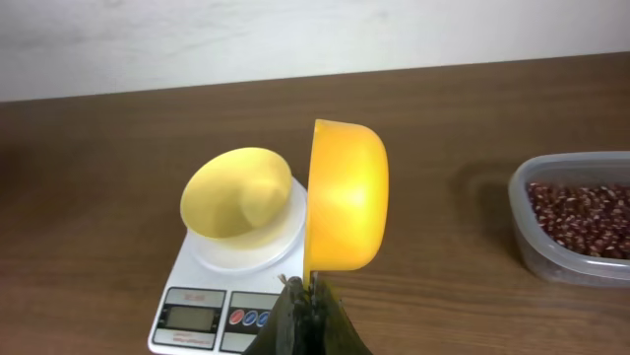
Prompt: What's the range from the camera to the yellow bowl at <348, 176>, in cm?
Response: I'd say 9.2 cm.

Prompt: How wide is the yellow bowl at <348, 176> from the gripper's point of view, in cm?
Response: Something like 2.4 cm.

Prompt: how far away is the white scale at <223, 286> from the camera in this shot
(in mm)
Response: I'd say 333 mm.

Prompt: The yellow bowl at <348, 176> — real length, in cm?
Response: It's about 4.5 cm long.

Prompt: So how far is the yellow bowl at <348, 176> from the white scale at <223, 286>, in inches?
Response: Around 11.3 in, point to point.

